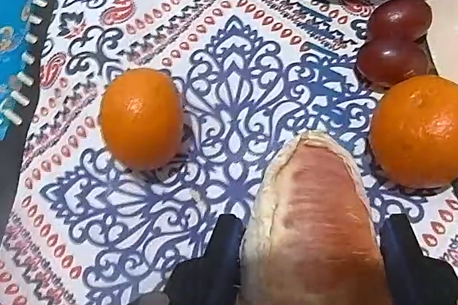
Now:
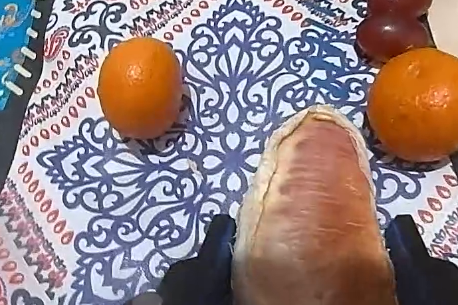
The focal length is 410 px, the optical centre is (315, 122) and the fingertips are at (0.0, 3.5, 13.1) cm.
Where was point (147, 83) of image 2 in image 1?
[149, 117]
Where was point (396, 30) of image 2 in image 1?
[396, 54]
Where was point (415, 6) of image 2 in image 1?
[415, 28]
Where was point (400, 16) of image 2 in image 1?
[400, 39]
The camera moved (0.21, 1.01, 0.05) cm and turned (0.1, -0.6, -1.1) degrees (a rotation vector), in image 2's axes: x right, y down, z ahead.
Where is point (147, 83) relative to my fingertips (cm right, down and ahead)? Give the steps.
Same point in image 1: (149, 117)
Lens distortion: large, but it has little effect on this depth
Without the rotation = (149, 117) rotated by (-0.1, 0.6, 1.1) degrees = (154, 115)
Parallax in y = 115 - 83 = 32 px
Pixels from centre = 115 - 122 = -7 px
Depth = (focal length * move down - pixels from centre * move ahead) / parallax = (410 * 1.01 - (-7) * 0.05) / 32 = (414.1 - (-0.35)) / 32 = 414.45 / 32 = 13.0 cm
Right of the camera ≈ -5.6 cm
Down from the camera ≈ -1.3 cm
From the fingertips = (right, down, depth) - fingertips = (-5.6, -1.3, 13.0) - (0.0, 3.5, 13.1) = (-5.6, -4.8, -0.1) cm
Between the fingers? no
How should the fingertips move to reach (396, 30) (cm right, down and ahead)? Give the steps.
Same point in image 1: (396, 54)
Lens distortion: too large to triangulate
Depth by eye ≈ 14.8 cm
Right of the camera = (x - centre x) * depth / focal length = (396 - 315) * 14.8 / 410 = 2.9 cm
Down from the camera = (y - centre y) * depth / focal length = (30 - 122) * 14.8 / 410 = -3.3 cm
From the fingertips = (right, down, depth) - fingertips = (2.9, -3.3, 14.8) - (0.0, 3.5, 13.1) = (2.9, -6.8, 1.7) cm
Between the fingers? no
